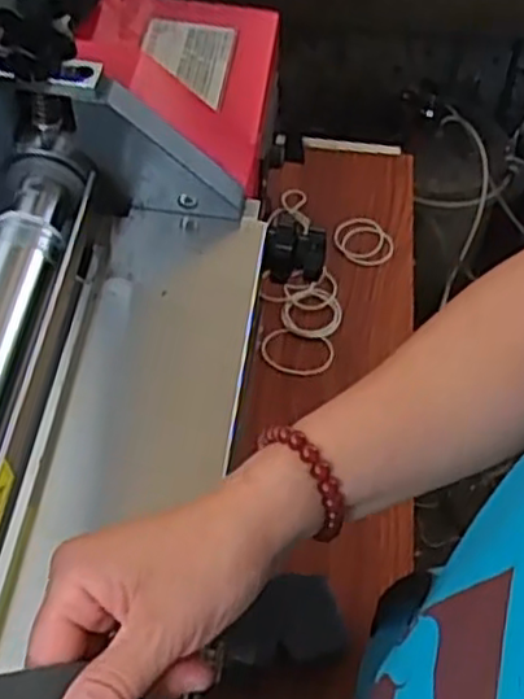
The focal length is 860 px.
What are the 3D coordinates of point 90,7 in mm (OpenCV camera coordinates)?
(-124, -249, 636)

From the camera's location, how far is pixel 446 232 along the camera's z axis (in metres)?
1.39

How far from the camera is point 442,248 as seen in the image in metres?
1.40

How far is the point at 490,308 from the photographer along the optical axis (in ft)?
1.25

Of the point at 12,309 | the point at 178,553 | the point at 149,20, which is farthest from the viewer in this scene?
the point at 149,20

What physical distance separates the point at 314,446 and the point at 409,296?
0.43 m

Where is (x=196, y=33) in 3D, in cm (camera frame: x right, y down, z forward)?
(-4.9, -24.1, 66.0)

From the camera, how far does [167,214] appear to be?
0.55 meters

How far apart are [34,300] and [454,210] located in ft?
3.32

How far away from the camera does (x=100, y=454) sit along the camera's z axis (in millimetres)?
551

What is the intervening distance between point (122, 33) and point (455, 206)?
837 millimetres

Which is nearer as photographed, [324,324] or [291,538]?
[291,538]

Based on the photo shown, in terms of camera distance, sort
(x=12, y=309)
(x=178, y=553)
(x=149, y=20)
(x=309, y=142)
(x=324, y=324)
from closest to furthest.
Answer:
(x=178, y=553), (x=12, y=309), (x=149, y=20), (x=324, y=324), (x=309, y=142)

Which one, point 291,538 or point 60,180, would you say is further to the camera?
point 60,180

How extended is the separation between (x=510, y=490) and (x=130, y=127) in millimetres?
311

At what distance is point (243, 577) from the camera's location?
0.34 metres

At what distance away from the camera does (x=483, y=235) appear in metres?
1.38

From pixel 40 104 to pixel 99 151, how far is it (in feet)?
0.13

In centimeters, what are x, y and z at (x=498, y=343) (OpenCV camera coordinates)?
(10.2, -0.3, 36.6)

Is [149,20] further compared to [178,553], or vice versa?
[149,20]

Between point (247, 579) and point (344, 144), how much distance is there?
61.7cm

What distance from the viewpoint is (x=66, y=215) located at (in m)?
0.54

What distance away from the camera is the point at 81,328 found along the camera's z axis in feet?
1.69
